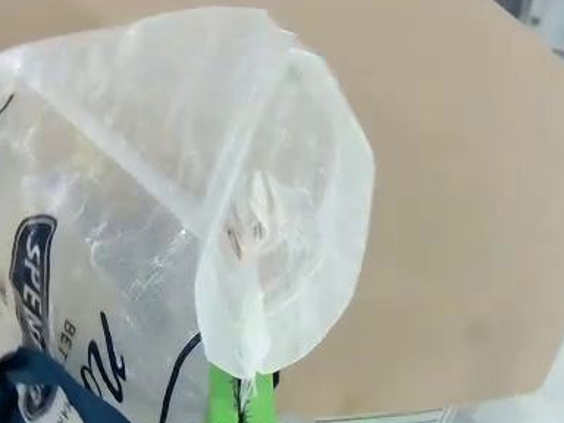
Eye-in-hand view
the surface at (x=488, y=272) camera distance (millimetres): 772
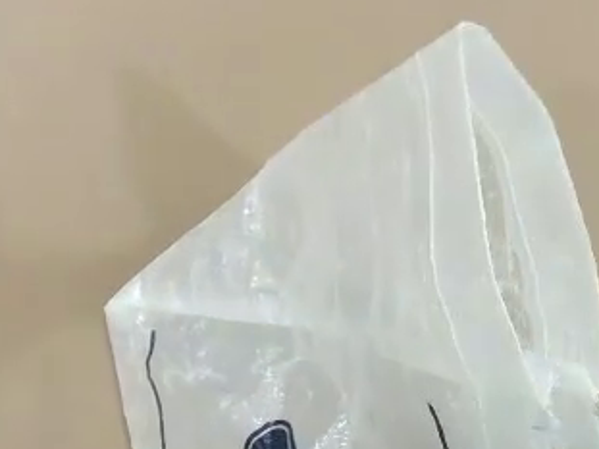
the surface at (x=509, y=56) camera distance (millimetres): 457
